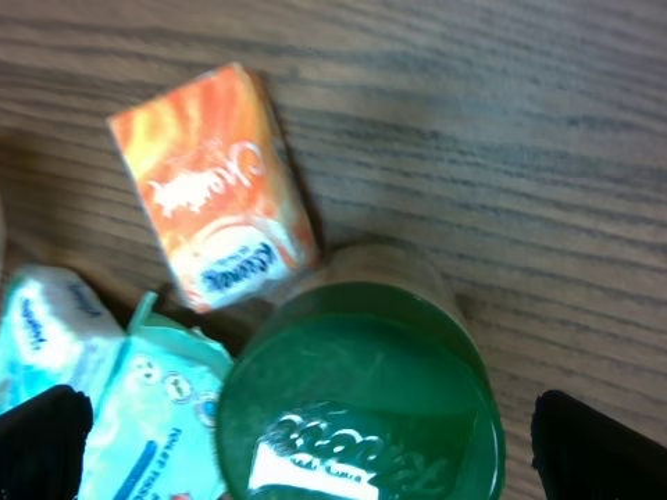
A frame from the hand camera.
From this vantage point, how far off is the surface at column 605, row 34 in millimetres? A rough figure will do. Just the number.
152
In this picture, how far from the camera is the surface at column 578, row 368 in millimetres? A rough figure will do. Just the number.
173
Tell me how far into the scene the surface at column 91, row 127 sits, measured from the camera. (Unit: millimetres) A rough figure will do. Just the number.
183
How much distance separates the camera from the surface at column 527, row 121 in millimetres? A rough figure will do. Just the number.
160
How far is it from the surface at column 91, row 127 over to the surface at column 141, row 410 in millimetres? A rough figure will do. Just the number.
119
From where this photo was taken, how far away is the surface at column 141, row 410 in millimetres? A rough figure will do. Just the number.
180
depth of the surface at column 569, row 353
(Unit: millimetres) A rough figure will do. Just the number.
173
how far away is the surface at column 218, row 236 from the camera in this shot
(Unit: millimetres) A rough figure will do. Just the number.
153
